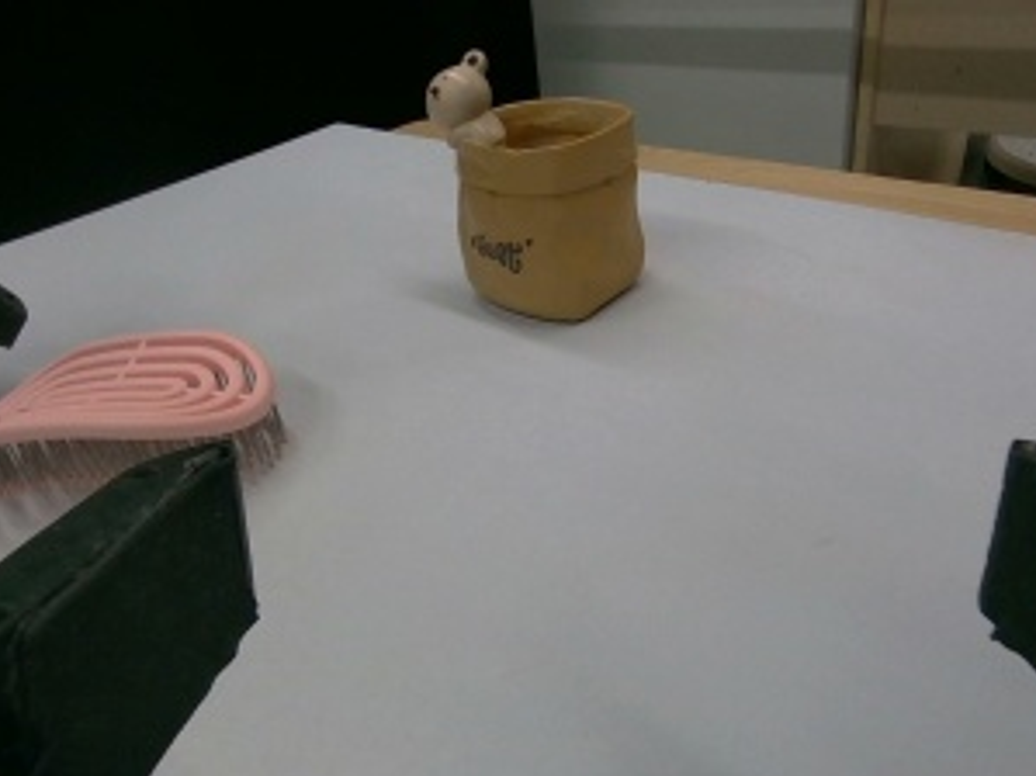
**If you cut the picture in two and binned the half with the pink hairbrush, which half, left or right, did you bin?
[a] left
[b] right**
a

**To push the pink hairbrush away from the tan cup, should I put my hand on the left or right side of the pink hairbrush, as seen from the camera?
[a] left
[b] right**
b

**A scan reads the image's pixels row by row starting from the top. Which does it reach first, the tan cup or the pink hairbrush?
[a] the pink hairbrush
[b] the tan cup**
b

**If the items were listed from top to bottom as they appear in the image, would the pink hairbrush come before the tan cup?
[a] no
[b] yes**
a

